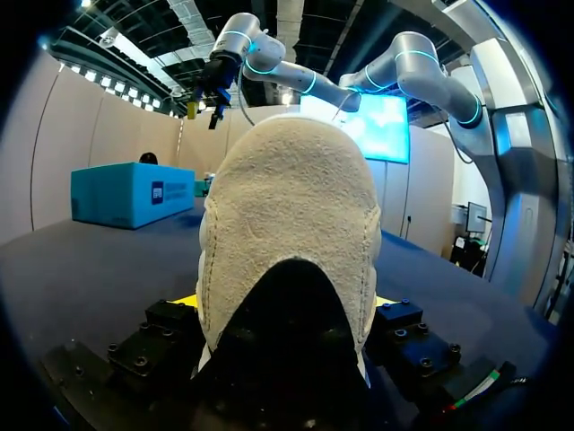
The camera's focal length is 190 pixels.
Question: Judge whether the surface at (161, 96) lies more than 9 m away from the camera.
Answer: no

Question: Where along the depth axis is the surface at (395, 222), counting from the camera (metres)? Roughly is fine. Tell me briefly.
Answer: From the lens, the surface at (395, 222) is about 2.13 m away.

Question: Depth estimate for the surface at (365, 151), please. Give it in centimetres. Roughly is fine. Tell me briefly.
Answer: In camera coordinates, the surface at (365, 151) has a depth of 148 cm.

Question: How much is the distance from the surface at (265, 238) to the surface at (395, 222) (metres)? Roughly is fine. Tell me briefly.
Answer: Going straight from the surface at (265, 238) to the surface at (395, 222) covers 2.51 m.

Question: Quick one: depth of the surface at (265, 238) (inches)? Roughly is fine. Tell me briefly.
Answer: The surface at (265, 238) sits 2 in from the camera.

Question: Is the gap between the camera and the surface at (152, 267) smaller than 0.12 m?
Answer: no

